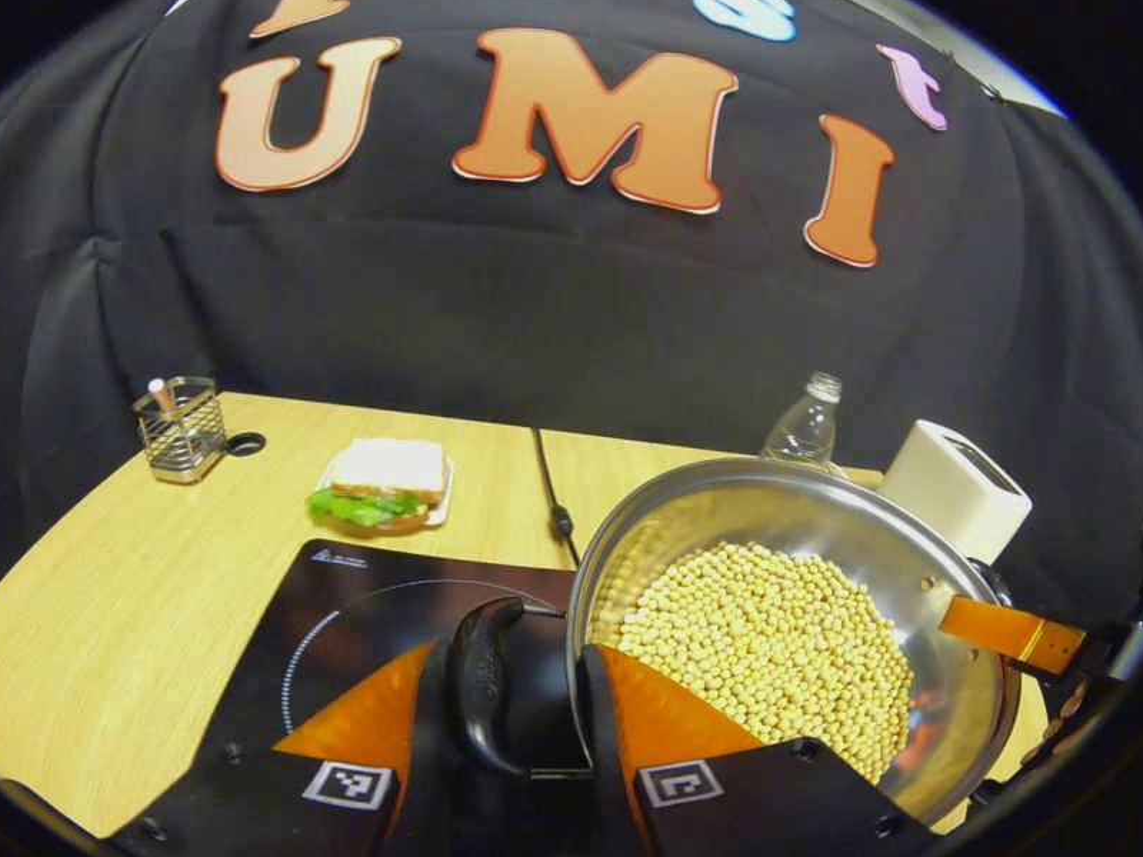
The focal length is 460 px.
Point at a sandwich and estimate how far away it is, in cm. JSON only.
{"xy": [386, 479], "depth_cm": 41.8}
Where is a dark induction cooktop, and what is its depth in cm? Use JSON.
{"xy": [367, 600], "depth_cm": 27.9}
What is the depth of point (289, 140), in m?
0.47
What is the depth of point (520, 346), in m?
0.64
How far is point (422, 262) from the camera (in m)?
0.58
